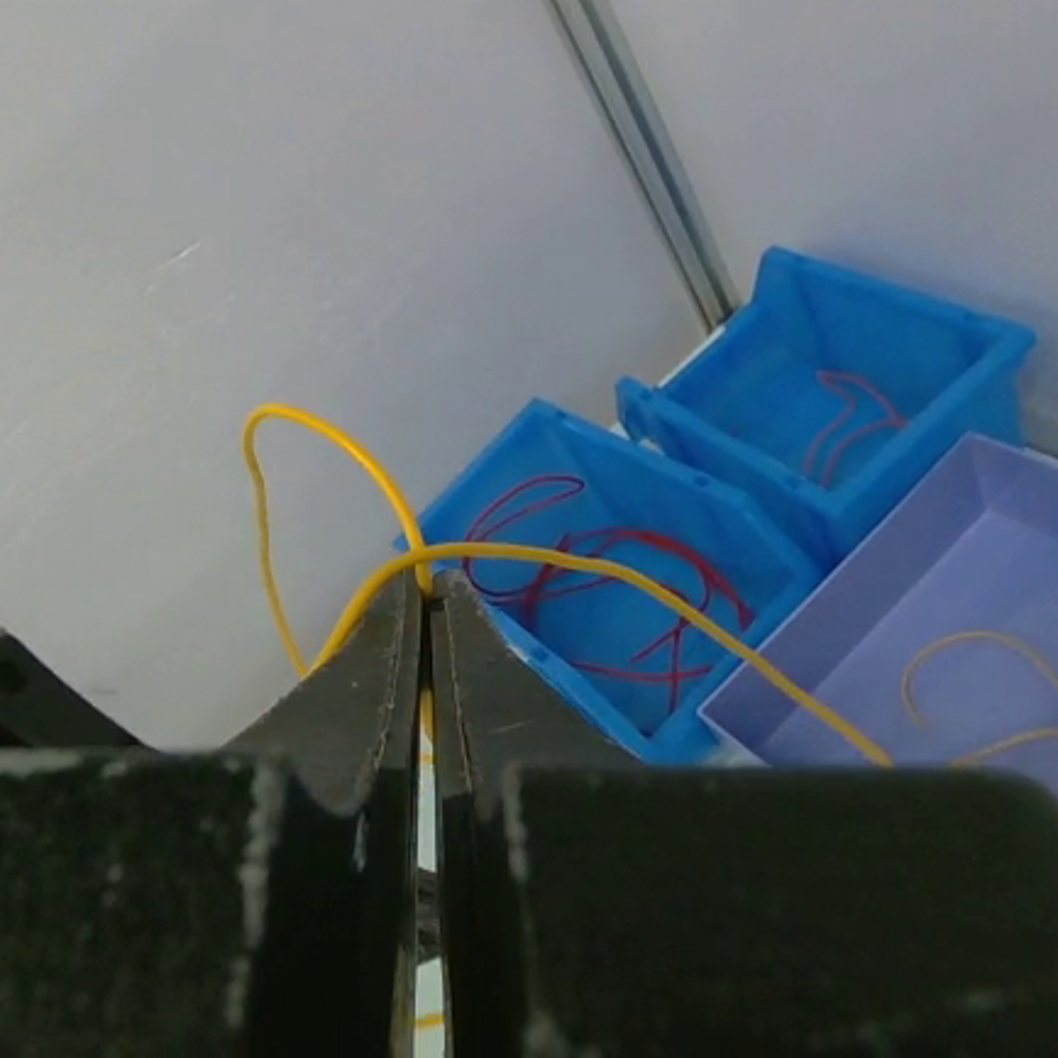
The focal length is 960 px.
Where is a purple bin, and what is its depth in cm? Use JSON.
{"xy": [1025, 546], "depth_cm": 54.7}
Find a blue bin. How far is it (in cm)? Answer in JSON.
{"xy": [841, 384], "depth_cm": 69.3}
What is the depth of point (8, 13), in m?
0.53
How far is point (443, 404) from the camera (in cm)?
77.0
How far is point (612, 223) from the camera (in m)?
0.77
